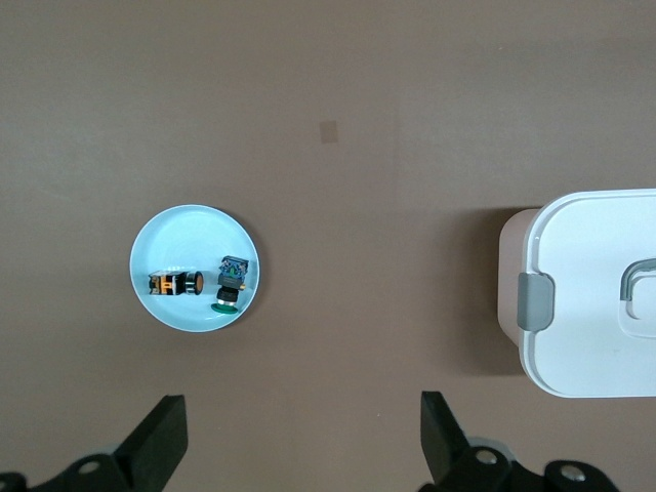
If a curtain were drawn across the photo starting from the left edge, would the orange switch be hidden before the centre is? Answer in JSON.
Answer:
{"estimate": "yes"}
For a narrow frame that holds only half the photo, right or left, which half should go in so the orange switch is included? Answer in JSON.
Answer:
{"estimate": "left"}
